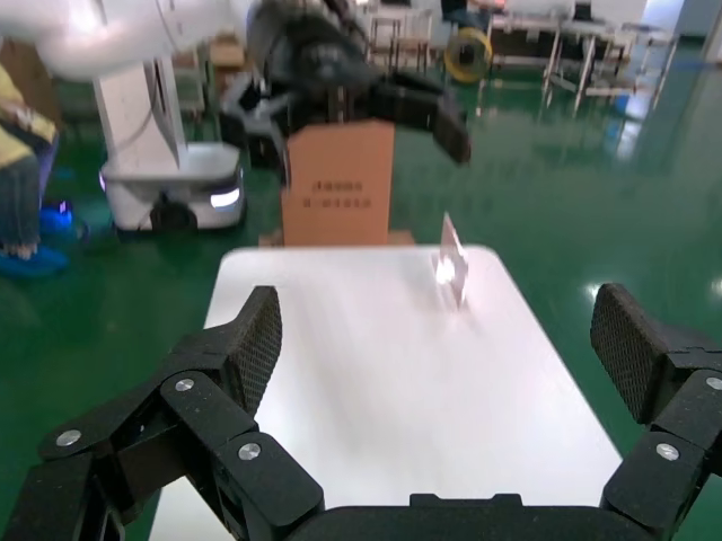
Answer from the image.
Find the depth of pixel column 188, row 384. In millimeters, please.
102
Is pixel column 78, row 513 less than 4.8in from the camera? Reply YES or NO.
YES
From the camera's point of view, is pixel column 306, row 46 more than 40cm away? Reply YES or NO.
NO
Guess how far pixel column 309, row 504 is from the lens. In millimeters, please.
72
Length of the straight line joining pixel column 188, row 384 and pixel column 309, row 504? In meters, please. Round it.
0.04
